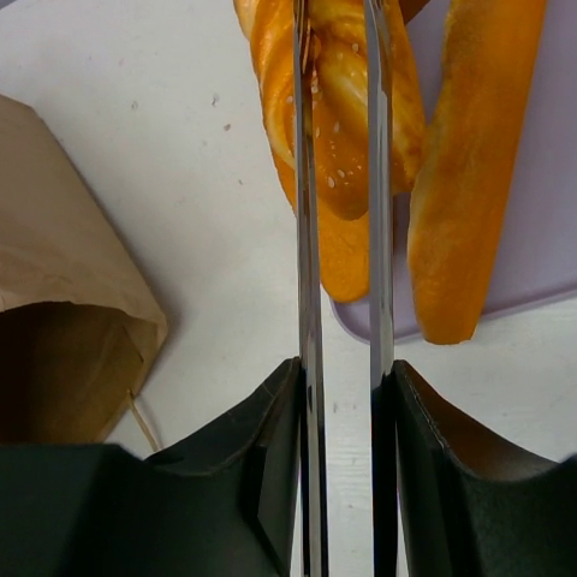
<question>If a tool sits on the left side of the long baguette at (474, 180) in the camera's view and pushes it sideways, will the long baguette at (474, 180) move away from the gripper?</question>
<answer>yes</answer>
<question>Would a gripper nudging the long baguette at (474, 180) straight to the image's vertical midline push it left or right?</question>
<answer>left</answer>
